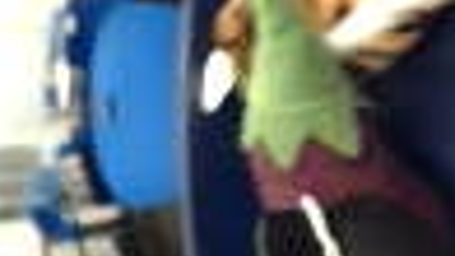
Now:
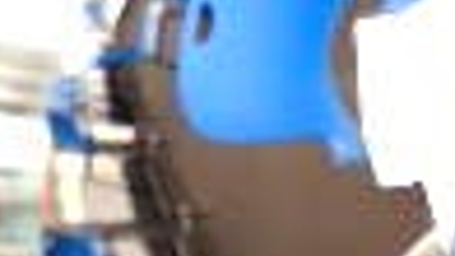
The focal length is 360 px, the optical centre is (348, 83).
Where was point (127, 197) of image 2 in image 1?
out of view
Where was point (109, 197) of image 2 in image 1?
out of view
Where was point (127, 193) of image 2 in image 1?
out of view
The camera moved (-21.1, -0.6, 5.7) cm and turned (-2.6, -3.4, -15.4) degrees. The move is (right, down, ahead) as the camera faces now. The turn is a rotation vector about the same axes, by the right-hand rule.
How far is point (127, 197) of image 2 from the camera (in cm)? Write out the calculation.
In image 1: out of view, so can't triangulate
Depth by eye ~ 237.0 cm
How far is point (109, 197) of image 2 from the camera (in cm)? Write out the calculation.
In image 1: out of view, so can't triangulate
Depth by eye ~ 228.8 cm
